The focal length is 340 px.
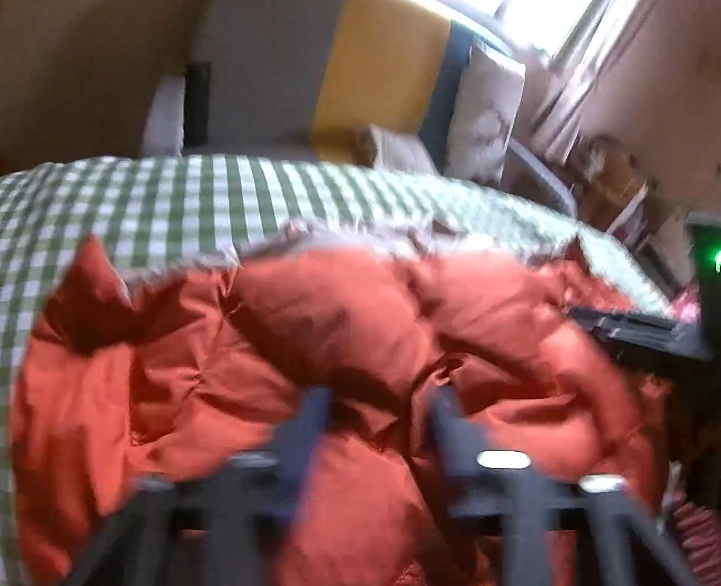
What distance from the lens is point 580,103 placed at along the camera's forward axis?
1.33 m

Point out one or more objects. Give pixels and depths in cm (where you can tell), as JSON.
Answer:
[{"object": "green checked cover", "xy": [100, 207], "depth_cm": 24.7}, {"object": "orange quilted garment", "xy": [356, 363]}]

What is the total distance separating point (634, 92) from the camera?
155.8 cm

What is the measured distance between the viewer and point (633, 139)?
6.351 ft

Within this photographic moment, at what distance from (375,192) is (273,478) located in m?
0.39

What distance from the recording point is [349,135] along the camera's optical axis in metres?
0.98

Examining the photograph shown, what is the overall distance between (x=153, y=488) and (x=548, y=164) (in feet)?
7.42

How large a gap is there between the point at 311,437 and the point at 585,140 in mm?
2538

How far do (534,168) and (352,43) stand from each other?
2.543 feet

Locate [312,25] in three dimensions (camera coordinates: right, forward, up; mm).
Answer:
(-138, 713, 720)

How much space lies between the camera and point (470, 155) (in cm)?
106.2

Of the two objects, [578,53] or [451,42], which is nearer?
[451,42]

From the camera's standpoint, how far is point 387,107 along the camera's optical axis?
3.169 ft

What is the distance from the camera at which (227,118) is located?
793 mm

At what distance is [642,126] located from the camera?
1.84 metres

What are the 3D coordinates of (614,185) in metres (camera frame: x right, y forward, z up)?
(1.699, 1.784, 0.756)

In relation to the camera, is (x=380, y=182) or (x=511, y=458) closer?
(x=511, y=458)
